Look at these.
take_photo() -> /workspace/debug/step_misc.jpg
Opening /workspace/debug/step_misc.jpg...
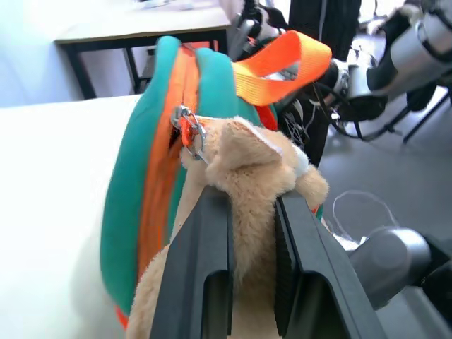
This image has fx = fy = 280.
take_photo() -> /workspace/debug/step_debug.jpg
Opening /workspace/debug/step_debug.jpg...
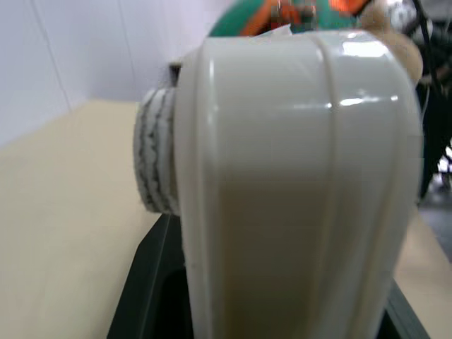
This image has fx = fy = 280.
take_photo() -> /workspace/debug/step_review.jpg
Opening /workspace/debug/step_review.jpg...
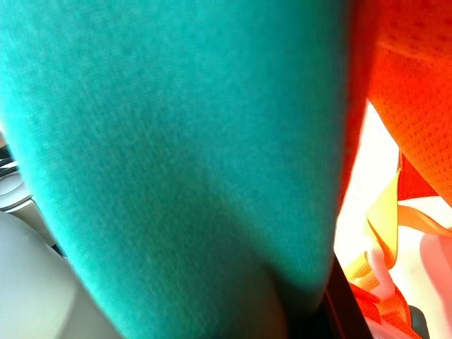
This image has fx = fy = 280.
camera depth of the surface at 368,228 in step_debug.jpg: 5.6 centimeters
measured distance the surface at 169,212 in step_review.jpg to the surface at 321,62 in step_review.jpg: 4.1 centimeters
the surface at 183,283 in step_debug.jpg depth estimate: 6.2 centimeters
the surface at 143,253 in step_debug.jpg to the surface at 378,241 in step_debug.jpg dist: 5.2 centimeters
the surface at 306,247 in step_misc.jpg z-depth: 6.4 centimeters
